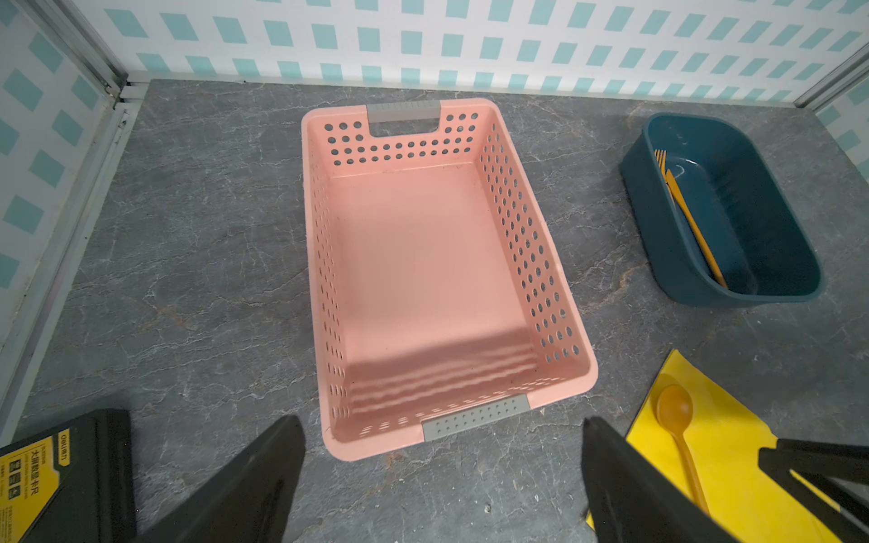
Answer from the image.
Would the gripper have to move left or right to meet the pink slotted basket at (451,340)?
right

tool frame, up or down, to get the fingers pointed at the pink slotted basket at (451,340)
down

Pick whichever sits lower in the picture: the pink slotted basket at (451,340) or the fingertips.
the fingertips

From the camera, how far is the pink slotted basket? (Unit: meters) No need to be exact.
0.32

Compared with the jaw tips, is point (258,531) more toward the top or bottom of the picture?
bottom

